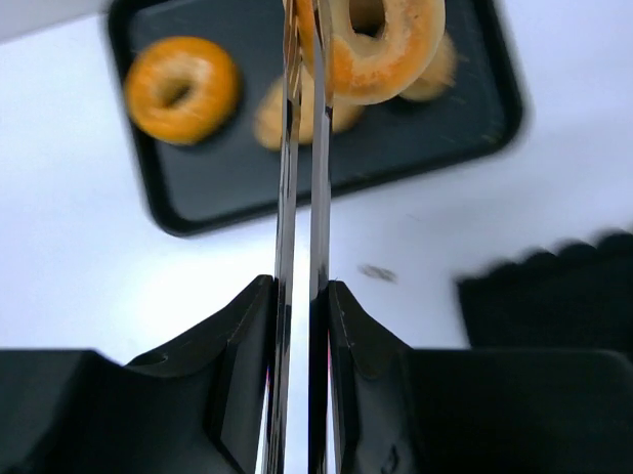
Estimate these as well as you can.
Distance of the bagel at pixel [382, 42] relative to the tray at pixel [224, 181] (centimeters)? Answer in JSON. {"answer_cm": 20.6}
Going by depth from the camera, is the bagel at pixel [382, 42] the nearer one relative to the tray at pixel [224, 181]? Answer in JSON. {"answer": true}
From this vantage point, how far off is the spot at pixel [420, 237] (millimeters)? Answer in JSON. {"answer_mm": 360}
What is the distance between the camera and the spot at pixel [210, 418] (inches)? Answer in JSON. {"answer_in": 2.6}
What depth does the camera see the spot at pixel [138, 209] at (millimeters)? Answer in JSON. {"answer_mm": 376}
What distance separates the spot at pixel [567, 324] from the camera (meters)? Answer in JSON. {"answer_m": 0.346}
